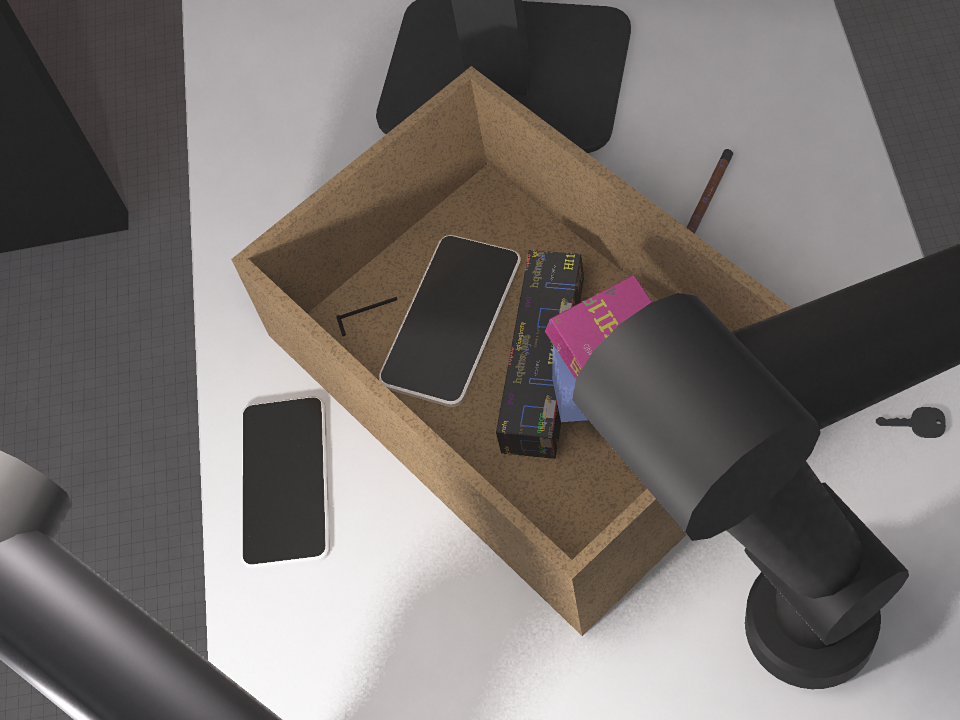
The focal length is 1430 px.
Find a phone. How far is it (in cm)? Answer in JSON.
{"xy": [450, 320], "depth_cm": 119.9}
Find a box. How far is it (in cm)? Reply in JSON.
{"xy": [533, 356], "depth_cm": 113.7}
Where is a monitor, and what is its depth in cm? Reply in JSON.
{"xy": [534, 71], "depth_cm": 132.2}
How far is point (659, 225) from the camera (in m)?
1.10
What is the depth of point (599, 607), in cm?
104.9
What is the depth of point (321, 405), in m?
1.18
